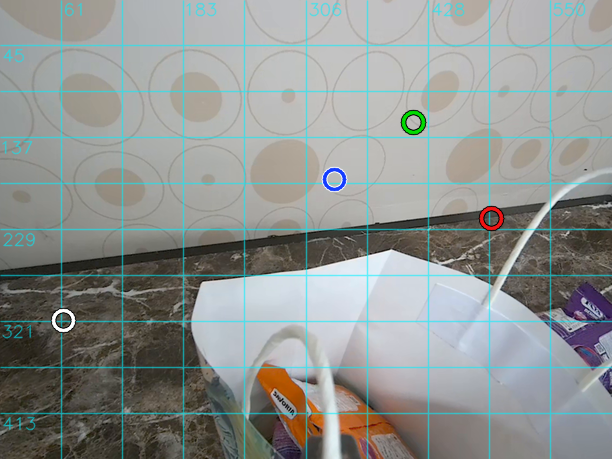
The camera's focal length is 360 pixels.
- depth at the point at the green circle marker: 548 mm
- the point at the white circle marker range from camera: 470 mm
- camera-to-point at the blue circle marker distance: 584 mm
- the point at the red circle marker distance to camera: 664 mm
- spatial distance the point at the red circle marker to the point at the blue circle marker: 318 mm
